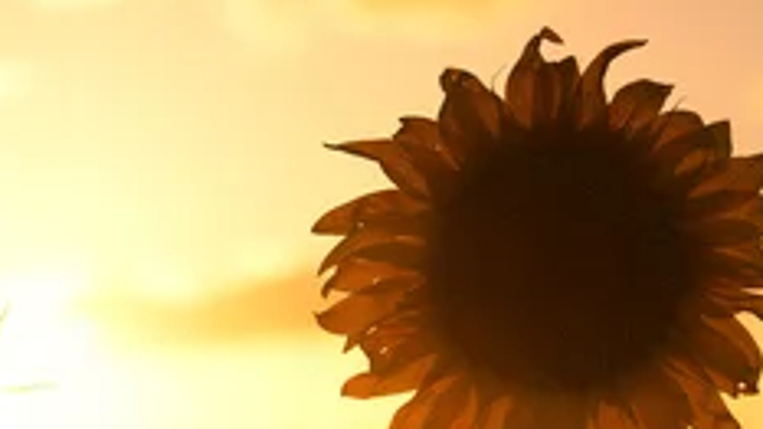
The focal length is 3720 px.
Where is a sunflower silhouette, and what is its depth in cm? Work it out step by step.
Position in the image: (558, 279)
Opposite edges: (322, 312), (761, 253)
Span in pixels = sqrt((761 - 322)**2 + (312 - 253)**2) = 443 px
True span ~ 21.1 cm
Depth = focal length * true span / span in pixels = 3720 * 21.1 / 443 = 177.2 cm
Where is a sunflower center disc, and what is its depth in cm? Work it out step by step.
Position in the image: (558, 260)
Opposite edges: (430, 302), (676, 221)
Span in pixels = sqrt((676 - 430)**2 + (302 - 221)**2) = 259 px
True span ~ 12.4 cm
Depth = focal length * true span / span in pixels = 3720 * 12.4 / 259 = 178.1 cm
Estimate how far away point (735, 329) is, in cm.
177.0
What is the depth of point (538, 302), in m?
1.764
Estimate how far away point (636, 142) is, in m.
1.809
